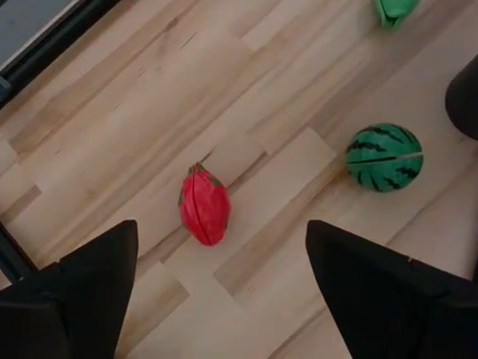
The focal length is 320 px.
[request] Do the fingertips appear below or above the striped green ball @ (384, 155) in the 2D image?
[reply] Below
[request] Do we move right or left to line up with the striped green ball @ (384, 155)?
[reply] right
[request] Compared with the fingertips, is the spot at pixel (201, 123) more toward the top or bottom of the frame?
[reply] Top
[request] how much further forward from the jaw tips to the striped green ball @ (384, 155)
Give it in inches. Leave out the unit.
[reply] 6.6
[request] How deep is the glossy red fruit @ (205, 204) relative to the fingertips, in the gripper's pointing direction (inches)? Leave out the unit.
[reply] 6.6
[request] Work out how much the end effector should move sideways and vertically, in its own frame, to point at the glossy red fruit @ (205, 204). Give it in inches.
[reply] left by 0.1, down by 2.4
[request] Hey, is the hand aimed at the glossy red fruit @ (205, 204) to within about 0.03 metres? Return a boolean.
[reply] False
